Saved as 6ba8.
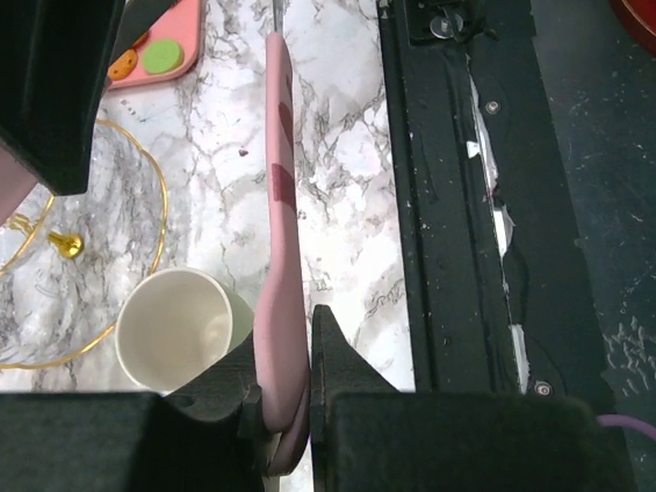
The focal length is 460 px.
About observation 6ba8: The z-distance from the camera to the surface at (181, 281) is 313 millimetres.
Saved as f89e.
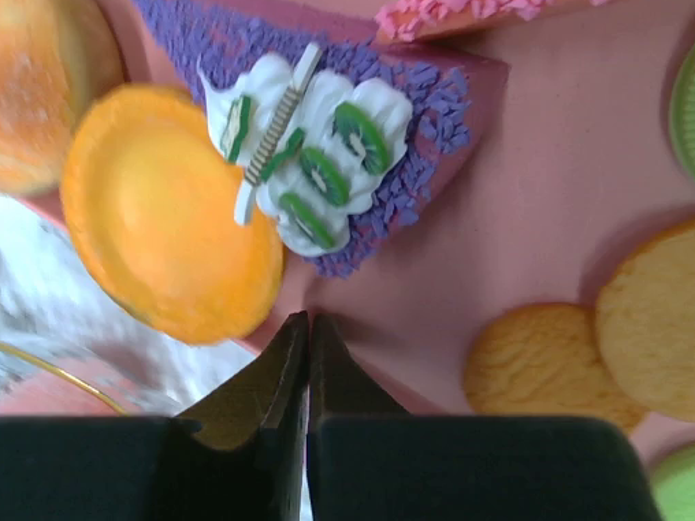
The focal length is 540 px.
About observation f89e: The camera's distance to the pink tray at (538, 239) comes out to 121 millimetres.
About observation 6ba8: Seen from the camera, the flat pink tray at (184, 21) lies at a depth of 499 millimetres.
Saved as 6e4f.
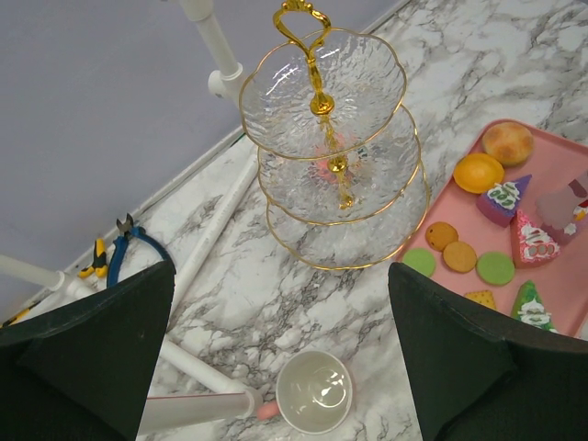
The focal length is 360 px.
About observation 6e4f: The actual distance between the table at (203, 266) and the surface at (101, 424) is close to 495 millimetres.
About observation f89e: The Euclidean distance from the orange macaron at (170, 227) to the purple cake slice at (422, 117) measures 74 millimetres.
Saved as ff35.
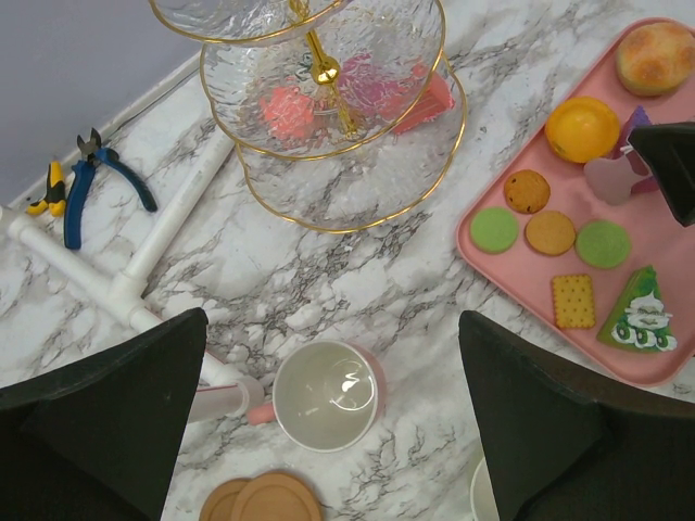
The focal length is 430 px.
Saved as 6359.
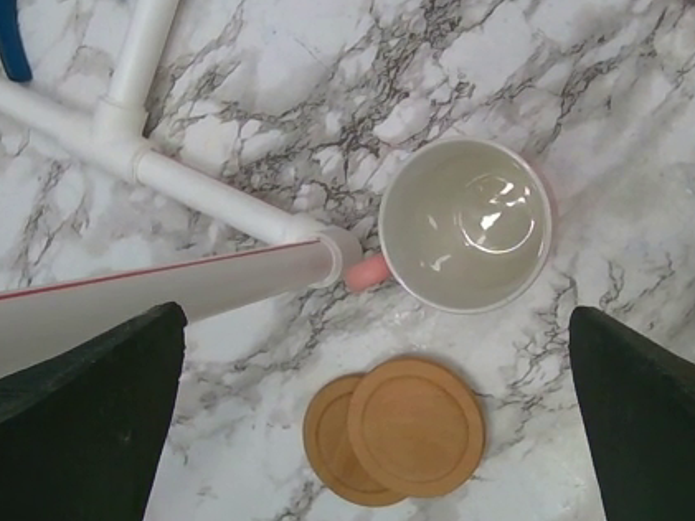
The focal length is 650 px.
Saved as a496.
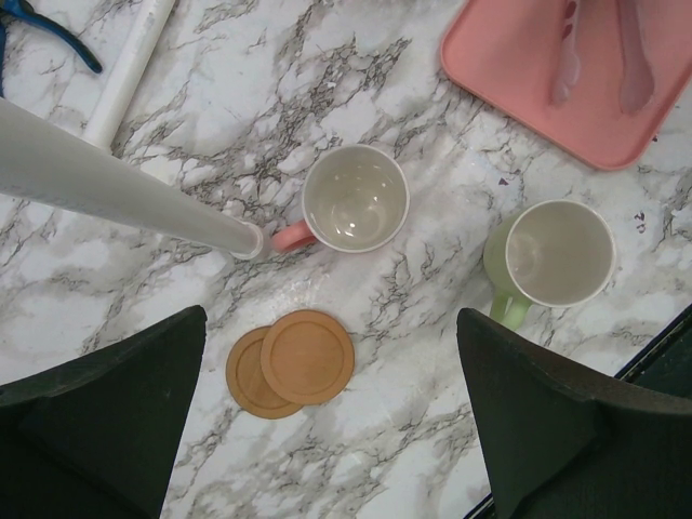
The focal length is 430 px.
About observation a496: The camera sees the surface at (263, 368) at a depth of 403 millimetres.
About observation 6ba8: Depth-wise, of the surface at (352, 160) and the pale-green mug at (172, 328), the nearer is the pale-green mug at (172, 328).
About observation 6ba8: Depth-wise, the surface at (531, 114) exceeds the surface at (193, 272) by 104 millimetres.
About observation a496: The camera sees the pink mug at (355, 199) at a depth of 410 millimetres.
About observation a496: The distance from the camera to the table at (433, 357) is 413 millimetres.
